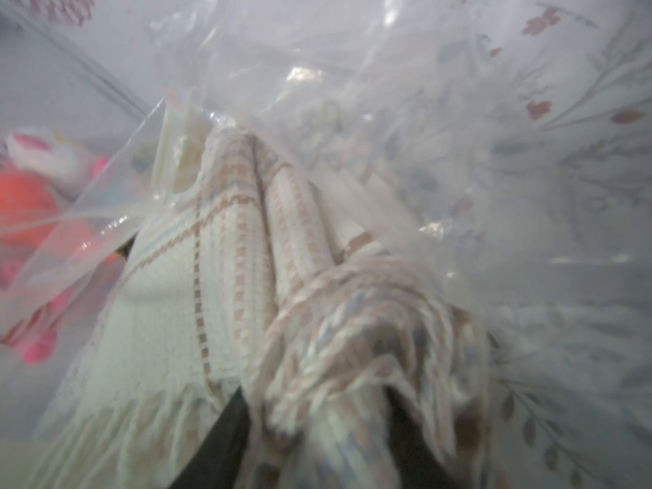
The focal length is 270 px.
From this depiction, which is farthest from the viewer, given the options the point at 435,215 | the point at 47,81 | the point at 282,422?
the point at 47,81

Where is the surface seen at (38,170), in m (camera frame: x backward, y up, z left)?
(-0.396, 0.105, 0.442)

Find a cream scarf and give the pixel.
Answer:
(238, 254)

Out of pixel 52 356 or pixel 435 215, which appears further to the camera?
pixel 52 356

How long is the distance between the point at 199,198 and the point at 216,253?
0.156 feet

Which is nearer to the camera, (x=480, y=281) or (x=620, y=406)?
(x=620, y=406)

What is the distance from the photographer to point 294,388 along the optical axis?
69 mm

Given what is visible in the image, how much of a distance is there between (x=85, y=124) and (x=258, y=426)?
0.705 metres

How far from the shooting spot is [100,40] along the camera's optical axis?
0.490 metres

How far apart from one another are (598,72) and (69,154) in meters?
0.603

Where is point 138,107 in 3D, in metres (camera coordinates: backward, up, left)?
(-0.588, 0.287, 0.422)

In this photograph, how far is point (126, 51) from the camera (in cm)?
49.8

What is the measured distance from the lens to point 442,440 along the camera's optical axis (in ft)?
0.239

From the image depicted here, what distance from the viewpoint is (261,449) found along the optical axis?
0.067 meters

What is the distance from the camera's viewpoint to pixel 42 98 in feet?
1.558

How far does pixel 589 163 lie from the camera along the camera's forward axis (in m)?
0.109

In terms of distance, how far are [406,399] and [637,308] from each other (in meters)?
0.074

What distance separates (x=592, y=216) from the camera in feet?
0.332
